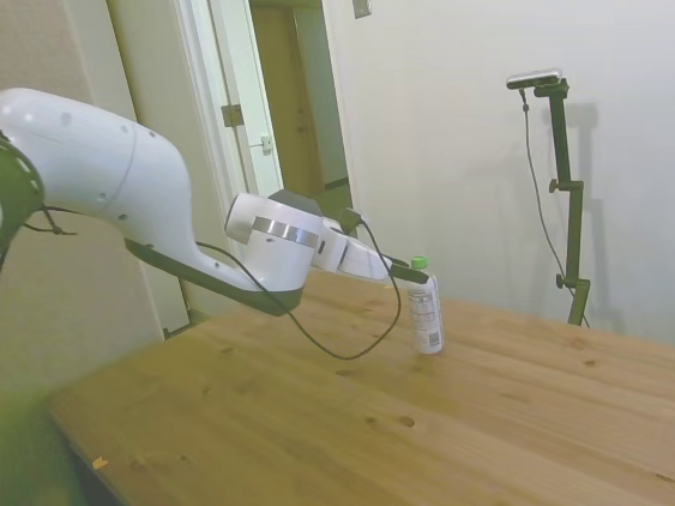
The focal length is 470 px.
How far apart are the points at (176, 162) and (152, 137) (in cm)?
3.5
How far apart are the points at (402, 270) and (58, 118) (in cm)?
53.1
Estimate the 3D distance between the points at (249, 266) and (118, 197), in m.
0.213
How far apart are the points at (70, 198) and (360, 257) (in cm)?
39.5
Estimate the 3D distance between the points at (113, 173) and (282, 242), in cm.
23.9
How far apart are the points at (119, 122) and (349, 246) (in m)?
0.366
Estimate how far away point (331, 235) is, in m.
0.746
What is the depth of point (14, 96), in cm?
42.5
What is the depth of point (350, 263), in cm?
73.6
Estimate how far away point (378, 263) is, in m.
0.743
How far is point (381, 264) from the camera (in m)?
0.745
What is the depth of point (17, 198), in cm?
37.2
